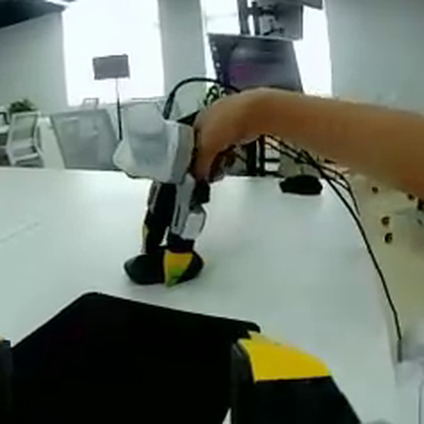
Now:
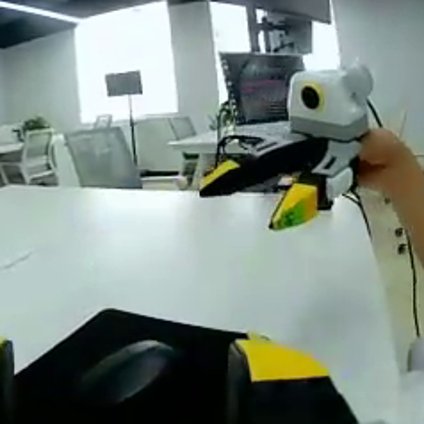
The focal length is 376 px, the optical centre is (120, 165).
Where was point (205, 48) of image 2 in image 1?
[194, 32]
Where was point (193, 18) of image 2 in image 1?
[182, 2]
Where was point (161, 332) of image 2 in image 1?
[147, 316]
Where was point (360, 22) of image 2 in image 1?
[352, 11]
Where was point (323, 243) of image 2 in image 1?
[312, 229]
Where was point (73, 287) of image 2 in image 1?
[57, 270]
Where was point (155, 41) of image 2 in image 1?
[143, 25]
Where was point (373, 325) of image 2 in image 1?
[364, 312]
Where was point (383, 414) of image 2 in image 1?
[382, 410]
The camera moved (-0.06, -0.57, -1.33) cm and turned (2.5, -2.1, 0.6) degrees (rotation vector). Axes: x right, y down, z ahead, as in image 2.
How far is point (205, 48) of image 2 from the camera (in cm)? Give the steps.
In image 1: (194, 32)
Lens distortion: too large to triangulate
Depth by eye ~ 502.8 cm
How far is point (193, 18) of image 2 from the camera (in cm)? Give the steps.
In image 1: (182, 2)
Lens distortion: too large to triangulate
Depth by eye ~ 505.2 cm
